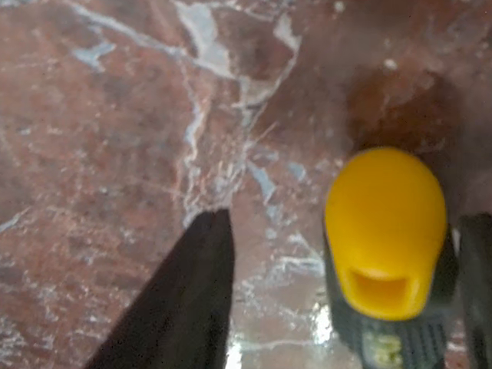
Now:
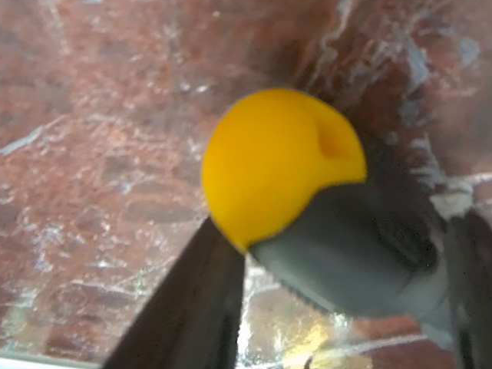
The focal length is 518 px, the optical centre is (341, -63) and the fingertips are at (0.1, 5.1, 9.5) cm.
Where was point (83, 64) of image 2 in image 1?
[31, 172]
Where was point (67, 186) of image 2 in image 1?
[48, 257]
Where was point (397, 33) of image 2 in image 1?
[236, 157]
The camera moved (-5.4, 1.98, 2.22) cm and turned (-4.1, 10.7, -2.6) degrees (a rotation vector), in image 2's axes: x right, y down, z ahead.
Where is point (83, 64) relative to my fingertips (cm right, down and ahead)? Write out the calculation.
Same point in image 1: (31, 172)
Lens distortion: small
Without the rotation = (31, 172) rotated by (4.1, -10.7, 2.6) degrees = (-117, 141)
Disparity in x = -117 - 83 = -200 px
Pixels from centre = -117 - 341 = -458 px
Depth = (focal length × move right - pixels from centre × move ahead) / disparity = (518 × (-5.4) - (-458) × 2.22) / (-200) = (-2797.2 - (-1016.76)) / (-200) = -1780.44 / (-200) = 8.9 cm
Right of the camera ≈ -4.4 cm
Down from the camera ≈ 2.0 cm
From the fingertips = (right, down, depth) - fingertips = (-4.4, 2.0, 8.9) - (0.1, 5.1, 9.5) = (-4.5, -3.1, -0.6) cm
If I closed now, would that point be between the fingertips? no
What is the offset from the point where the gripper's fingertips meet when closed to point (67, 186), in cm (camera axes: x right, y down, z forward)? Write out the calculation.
Same point in image 1: (48, 257)
Lens distortion: small
Without the rotation = (48, 257) rotated by (4.1, -10.7, 2.6) degrees = (-95, 230)
Disparity in x = -95 - 67 = -162 px
Pixels from centre = -95 - 341 = -436 px
Depth = (focal length × move right - pixels from centre × move ahead) / disparity = (518 × (-5.4) - (-436) × 2.22) / (-162) = (-2797.2 - (-967.92)) / (-162) = -1829.28 / (-162) = 11.3 cm
Right of the camera ≈ -6.0 cm
Down from the camera ≈ 5.1 cm
From the fingertips = (right, down, depth) - fingertips = (-6.0, 5.1, 11.3) - (0.1, 5.1, 9.5) = (-6.1, 0.0, 1.8) cm
If I closed now, would that point be between the fingertips? no
